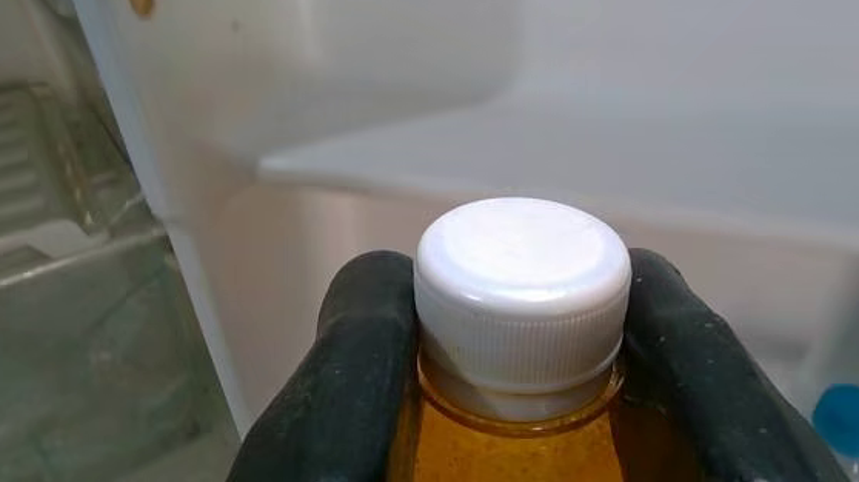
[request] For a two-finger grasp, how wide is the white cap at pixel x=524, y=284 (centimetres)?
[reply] About 2.6 centimetres
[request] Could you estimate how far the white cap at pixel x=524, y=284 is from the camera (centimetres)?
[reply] About 7.2 centimetres
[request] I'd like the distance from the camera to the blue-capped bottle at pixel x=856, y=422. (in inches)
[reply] About 9.1 inches
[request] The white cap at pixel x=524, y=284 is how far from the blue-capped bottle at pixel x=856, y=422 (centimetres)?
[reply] About 21.7 centimetres
